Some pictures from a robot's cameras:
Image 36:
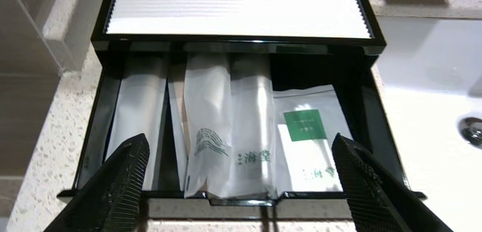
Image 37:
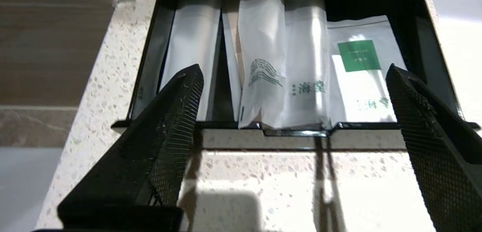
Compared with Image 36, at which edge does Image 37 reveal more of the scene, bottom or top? bottom
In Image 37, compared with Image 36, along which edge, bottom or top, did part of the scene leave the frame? top
